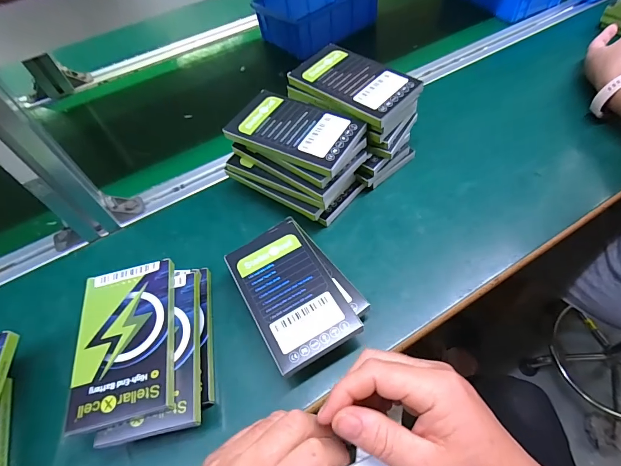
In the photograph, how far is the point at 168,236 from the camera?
0.42 m

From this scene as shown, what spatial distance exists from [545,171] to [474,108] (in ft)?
0.47

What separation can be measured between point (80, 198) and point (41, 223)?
0.11 m

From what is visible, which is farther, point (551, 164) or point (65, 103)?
point (65, 103)

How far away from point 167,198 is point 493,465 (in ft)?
1.43

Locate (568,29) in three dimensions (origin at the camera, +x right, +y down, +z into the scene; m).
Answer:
(0.444, -0.349, 0.593)

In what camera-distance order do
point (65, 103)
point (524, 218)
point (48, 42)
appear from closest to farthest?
point (48, 42) → point (524, 218) → point (65, 103)

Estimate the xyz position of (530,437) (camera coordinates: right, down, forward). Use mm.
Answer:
(318, 296, 476)

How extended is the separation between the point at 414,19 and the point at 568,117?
43.0 cm

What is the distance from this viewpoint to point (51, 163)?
13.93 inches

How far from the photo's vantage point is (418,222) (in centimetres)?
38.9

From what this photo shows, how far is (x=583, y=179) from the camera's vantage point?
394mm

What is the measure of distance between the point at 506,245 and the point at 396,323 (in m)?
0.15

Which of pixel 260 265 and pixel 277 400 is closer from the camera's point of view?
pixel 277 400

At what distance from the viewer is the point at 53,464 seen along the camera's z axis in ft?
0.98

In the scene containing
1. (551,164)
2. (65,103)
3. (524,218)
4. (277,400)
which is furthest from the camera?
(65,103)

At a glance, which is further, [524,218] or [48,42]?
[524,218]

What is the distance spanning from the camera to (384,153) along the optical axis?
0.40m

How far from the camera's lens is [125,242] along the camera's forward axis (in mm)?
426

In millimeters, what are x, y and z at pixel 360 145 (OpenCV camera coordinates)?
(54, -93, 374)

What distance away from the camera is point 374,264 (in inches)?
14.40

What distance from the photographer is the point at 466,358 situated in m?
0.94

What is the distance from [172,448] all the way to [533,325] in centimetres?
98.4
